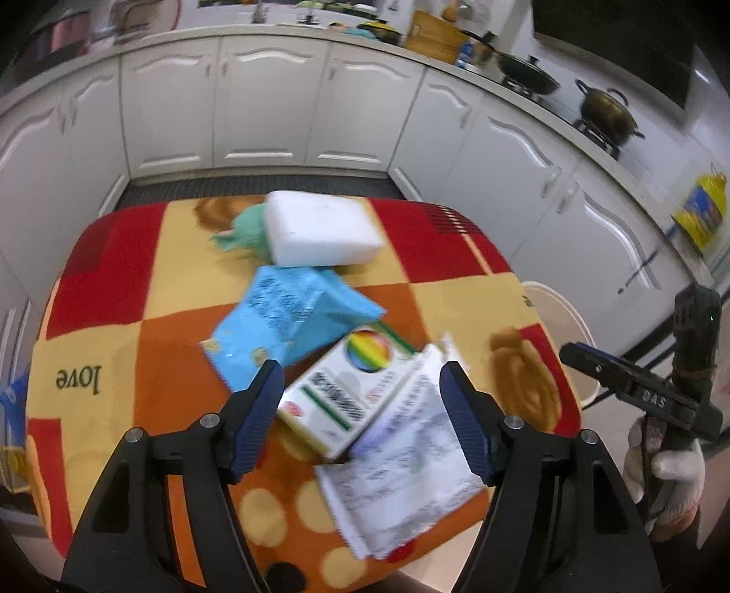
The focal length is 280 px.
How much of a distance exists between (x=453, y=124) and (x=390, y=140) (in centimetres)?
44.6

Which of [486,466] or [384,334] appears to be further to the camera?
[384,334]

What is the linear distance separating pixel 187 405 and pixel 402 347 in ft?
0.537

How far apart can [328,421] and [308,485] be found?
0.050 m

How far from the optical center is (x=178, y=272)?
8.73 inches

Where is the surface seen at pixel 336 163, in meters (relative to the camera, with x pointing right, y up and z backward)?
(-0.123, 0.694, -1.320)

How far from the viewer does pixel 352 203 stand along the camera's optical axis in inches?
9.39

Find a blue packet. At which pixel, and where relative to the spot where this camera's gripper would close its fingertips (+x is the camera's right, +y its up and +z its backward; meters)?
(283,320), offset (-0.051, 0.020, -0.049)

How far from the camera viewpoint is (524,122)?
0.626m

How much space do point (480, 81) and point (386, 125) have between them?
1.943 feet

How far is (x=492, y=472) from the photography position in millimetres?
60

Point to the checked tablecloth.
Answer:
(109, 320)

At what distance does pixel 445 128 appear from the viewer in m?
0.962

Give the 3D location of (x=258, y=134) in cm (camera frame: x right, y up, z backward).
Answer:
(-46.8, 74.5, -106.0)

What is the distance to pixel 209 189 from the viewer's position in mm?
1083

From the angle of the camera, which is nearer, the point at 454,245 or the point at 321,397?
the point at 321,397

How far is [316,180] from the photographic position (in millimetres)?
1315

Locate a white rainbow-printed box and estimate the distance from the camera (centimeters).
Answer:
(346, 392), 17.2 centimeters

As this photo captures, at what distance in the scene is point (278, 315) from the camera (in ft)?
0.607
